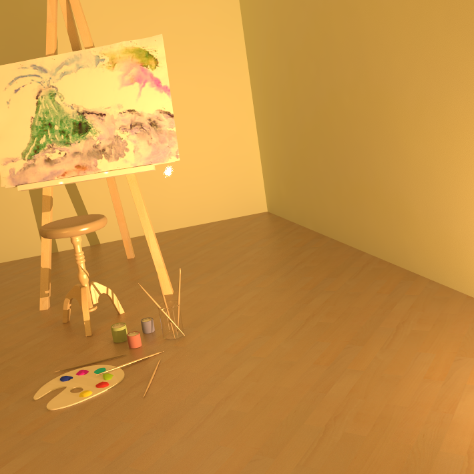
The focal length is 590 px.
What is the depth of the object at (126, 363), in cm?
250.5
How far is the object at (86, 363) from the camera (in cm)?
258.2
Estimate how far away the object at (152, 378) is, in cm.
234.5
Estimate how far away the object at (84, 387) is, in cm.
239.5
